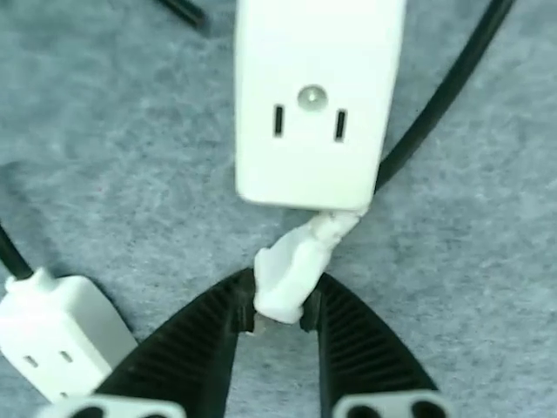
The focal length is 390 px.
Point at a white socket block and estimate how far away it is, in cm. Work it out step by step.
Pixel: (313, 104)
Endpoints: (235, 104), (390, 104)
Size in the image = 390 - 235 = 155 px
Actual size ≈ 3.0 cm
Depth = focal length × actual size / size in the image = 390 × 3.0 / 155 = 7.5 cm
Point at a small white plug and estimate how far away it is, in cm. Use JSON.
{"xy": [291, 266], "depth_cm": 10.3}
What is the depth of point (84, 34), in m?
0.092
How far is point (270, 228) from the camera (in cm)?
11.9
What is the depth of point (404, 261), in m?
0.124
